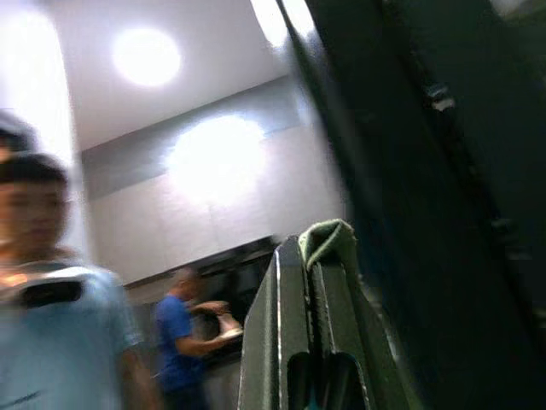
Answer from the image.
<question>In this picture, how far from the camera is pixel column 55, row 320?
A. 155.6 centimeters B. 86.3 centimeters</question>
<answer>B. 86.3 centimeters</answer>
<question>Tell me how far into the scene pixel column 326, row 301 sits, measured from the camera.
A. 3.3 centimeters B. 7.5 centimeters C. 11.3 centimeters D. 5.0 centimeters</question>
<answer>B. 7.5 centimeters</answer>
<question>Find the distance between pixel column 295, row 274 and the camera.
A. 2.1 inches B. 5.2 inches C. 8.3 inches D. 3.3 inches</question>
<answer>D. 3.3 inches</answer>
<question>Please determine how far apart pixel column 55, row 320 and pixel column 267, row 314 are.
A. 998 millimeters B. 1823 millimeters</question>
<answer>A. 998 millimeters</answer>
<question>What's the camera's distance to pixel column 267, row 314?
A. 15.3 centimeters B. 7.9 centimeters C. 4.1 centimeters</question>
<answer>B. 7.9 centimeters</answer>
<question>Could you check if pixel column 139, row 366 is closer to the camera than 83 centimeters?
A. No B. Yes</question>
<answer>A. No</answer>
